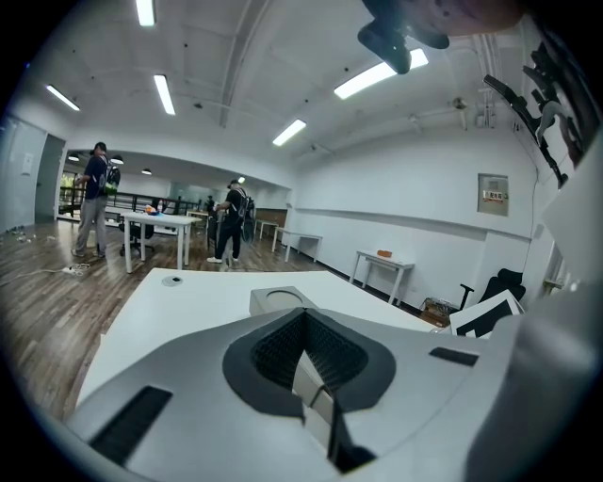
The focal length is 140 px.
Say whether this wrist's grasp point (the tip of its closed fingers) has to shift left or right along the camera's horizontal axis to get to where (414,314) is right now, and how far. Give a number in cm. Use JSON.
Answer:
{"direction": "right", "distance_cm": 174.0}

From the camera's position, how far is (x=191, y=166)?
354.7cm

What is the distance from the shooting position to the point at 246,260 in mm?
2810

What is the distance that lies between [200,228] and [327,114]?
5.279 m

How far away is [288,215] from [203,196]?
3107 millimetres

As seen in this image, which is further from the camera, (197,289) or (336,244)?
(336,244)

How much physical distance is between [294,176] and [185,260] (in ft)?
13.710

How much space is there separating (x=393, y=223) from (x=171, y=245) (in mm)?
4455

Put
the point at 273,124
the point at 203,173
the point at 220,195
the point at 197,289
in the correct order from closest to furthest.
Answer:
the point at 197,289, the point at 273,124, the point at 203,173, the point at 220,195

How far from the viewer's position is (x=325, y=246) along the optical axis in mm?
3665

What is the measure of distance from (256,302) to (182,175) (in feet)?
17.661

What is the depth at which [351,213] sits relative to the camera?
308.2 cm

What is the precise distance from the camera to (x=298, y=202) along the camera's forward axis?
4.760 metres

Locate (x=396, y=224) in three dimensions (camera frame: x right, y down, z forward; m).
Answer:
(1.646, -0.264, 2.270)

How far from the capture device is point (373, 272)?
2.531m

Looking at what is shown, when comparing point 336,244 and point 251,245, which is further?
point 251,245

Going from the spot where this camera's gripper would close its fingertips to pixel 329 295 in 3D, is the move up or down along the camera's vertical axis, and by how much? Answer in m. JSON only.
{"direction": "down", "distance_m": 0.156}

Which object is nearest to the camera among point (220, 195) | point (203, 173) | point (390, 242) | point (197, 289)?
point (197, 289)

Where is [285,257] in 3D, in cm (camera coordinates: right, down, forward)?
(-48.4, 47.5, 367.8)

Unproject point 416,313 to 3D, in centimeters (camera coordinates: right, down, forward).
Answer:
(183.1, 119.5, 179.1)

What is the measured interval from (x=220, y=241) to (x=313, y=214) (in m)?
2.666

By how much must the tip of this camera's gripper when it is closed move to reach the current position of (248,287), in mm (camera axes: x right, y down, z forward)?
(-188, 104, 323)

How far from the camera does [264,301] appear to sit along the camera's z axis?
26.7 cm

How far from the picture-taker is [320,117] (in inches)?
100.61

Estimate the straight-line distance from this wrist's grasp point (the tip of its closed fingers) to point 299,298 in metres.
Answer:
0.218

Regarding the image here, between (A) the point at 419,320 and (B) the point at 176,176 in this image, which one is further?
(B) the point at 176,176

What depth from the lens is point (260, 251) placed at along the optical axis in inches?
145.09
